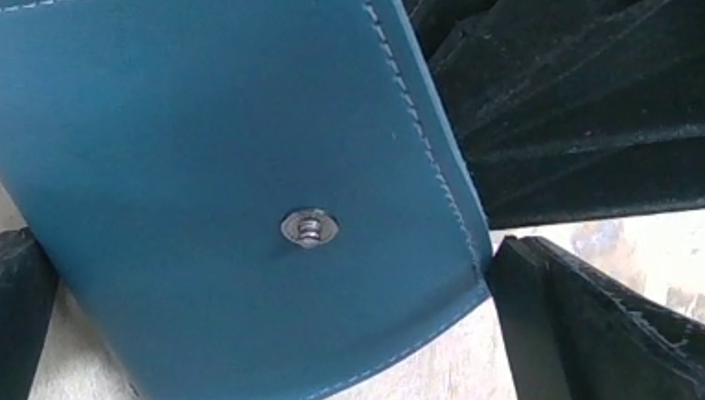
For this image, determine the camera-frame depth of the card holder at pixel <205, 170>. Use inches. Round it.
The camera is 5 in from the card holder at pixel <205, 170>.
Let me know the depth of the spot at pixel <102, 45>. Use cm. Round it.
Around 10 cm.
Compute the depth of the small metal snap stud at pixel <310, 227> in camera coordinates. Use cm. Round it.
12 cm or so.
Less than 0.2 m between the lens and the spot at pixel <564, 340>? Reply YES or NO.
YES
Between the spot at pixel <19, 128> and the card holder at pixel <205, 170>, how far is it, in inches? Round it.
roughly 1 in
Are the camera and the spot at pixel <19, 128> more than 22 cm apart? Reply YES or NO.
NO
